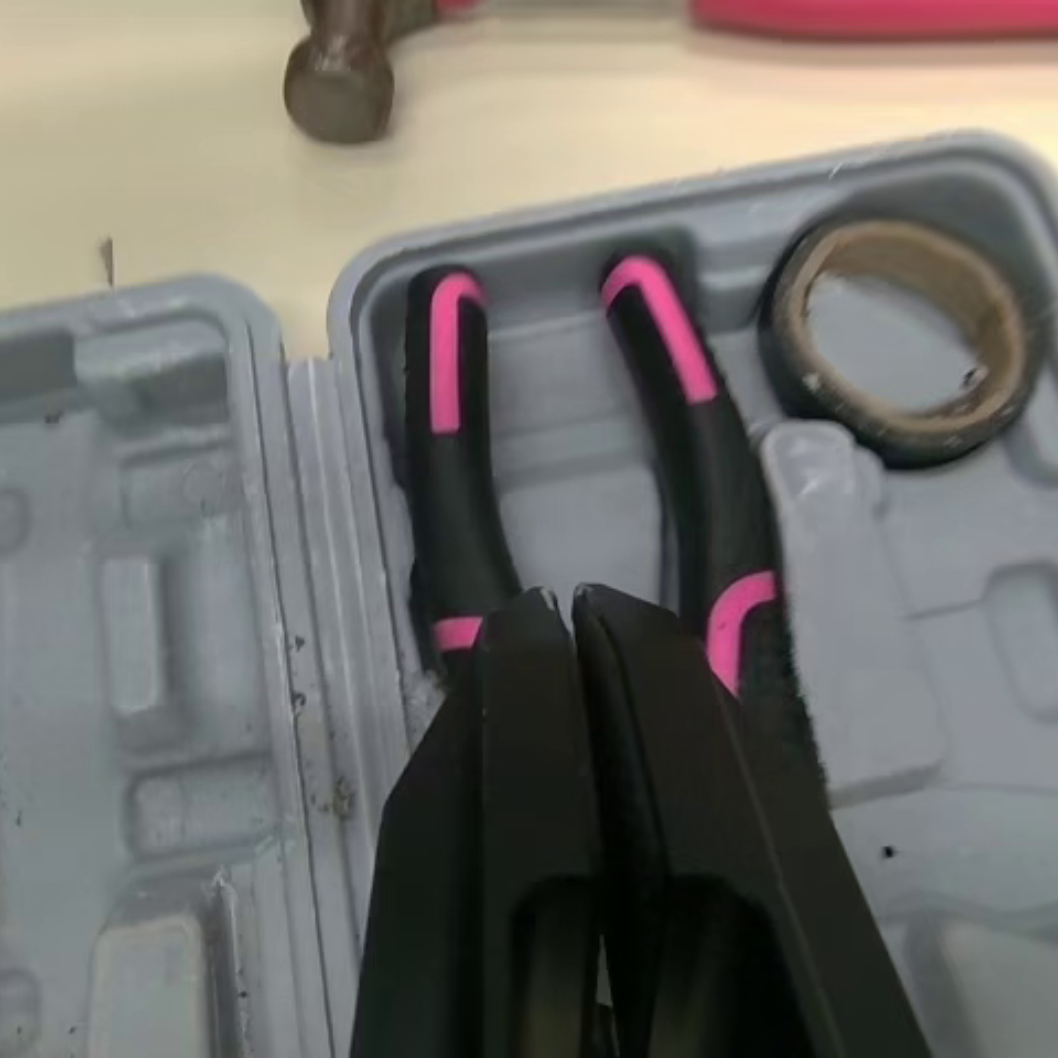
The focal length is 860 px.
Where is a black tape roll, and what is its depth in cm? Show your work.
Location: (920, 258)
Opposite edges: (775, 273), (1024, 406)
Apparent span = √((1024 - 775)² + (406 - 273)²) = 282 px
Physical span ≈ 4.2 cm
Depth = focal length × physical span / apparent span = 860 × 4.2 / 282 = 12.8 cm
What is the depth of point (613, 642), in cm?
7.6
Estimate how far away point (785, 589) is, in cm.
12.0
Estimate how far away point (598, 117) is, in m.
0.17
